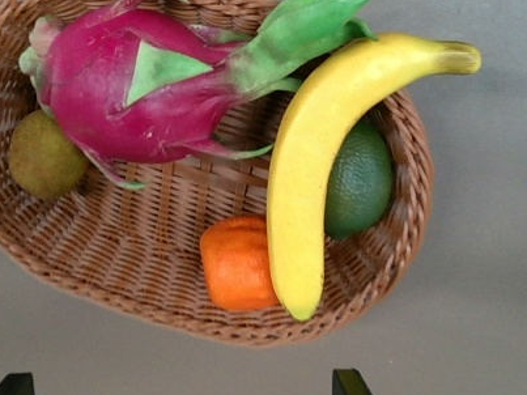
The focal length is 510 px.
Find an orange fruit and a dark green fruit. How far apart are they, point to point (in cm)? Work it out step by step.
Orange fruit: pixel (237, 263), depth ≈ 34.2 cm
Dark green fruit: pixel (365, 181), depth ≈ 32.5 cm
Gap across the image ≈ 9.9 cm
Depth gap = 34.2 − 32.5 = 1.7 cm
Distance = √(gap across the image² + depth gap²) = √(9.9² + 1.7²) = 10.0 cm
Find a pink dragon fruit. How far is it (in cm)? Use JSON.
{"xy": [130, 90], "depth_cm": 28.1}
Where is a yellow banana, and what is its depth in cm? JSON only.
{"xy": [311, 174], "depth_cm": 29.5}
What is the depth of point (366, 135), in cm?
32.9
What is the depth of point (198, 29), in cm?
32.8
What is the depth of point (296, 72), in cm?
31.9
